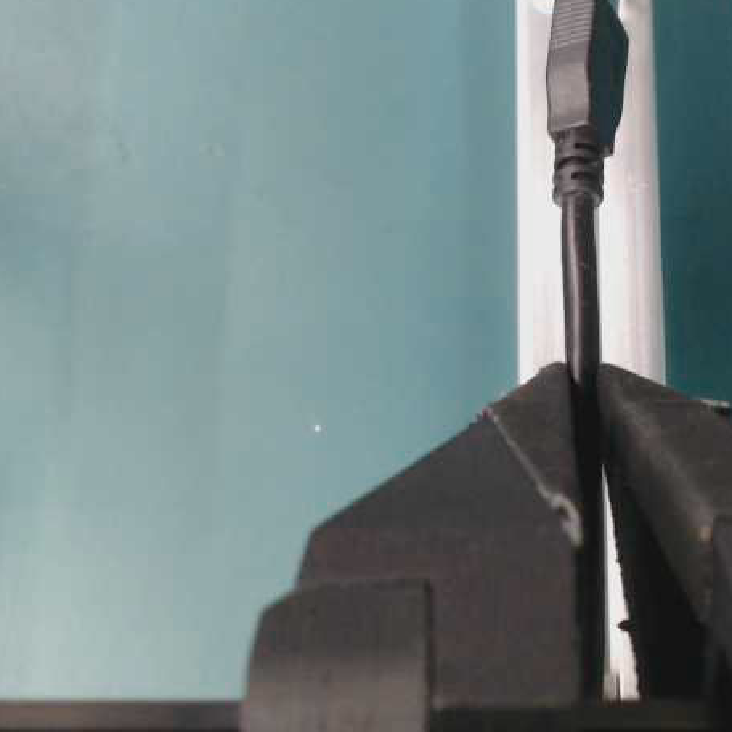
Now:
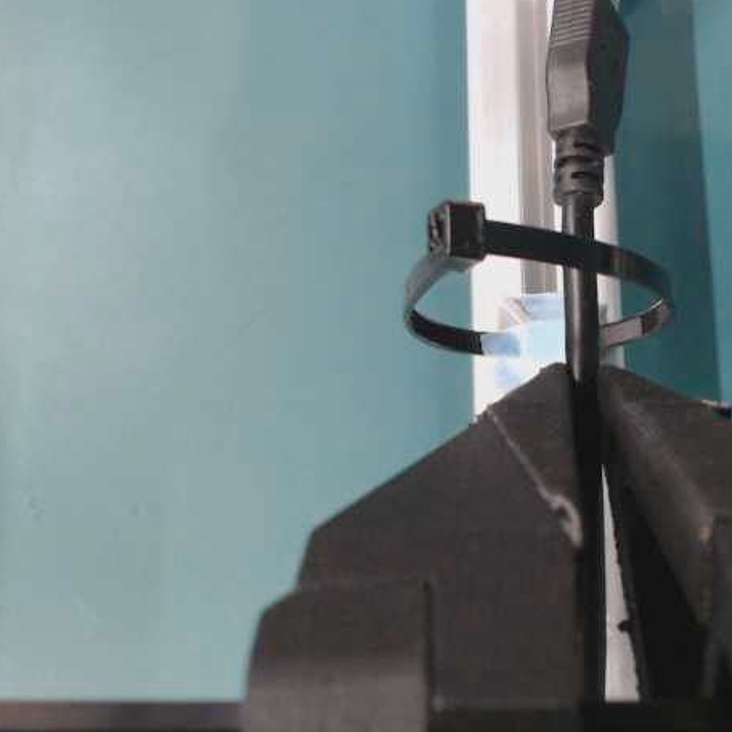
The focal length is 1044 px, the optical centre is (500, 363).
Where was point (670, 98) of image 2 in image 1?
out of view
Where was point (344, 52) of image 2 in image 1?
out of view
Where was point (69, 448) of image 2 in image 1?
[153, 99]
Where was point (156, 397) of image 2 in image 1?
[230, 55]
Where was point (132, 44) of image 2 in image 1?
out of view
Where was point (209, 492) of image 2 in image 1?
[277, 133]
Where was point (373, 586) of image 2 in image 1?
on the gripper
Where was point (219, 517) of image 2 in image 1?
[285, 153]
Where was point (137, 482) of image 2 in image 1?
[213, 126]
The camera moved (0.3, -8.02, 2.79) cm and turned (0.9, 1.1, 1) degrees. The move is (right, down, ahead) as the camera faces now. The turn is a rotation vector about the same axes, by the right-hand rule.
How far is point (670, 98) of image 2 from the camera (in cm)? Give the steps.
In image 1: out of view, so can't triangulate
Depth by eye: about 24.0 cm
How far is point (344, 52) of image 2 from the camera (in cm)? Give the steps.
In image 1: out of view, so can't triangulate
Depth by eye: about 25.2 cm
